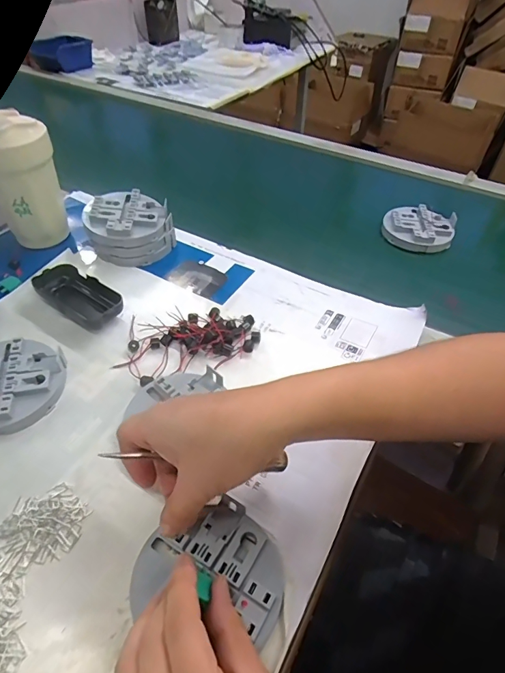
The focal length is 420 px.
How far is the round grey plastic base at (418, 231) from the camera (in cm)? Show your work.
Edge pixels: (381, 223), (455, 233)
True span: about 11.1 cm
Apparent span = sqrt((455 - 381)^2 + (233 - 223)^2) = 75 px
Depth = focal length * true span / apparent span = 420 * 11.1 / 75 = 62.2 cm
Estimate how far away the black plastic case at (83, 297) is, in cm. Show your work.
Edge pixels: (42, 272), (113, 319)
True span: about 9.9 cm
Apparent span = sqrt((113 - 42)^2 + (319 - 272)^2) = 85 px
Depth = focal length * true span / apparent span = 420 * 9.9 / 85 = 48.9 cm
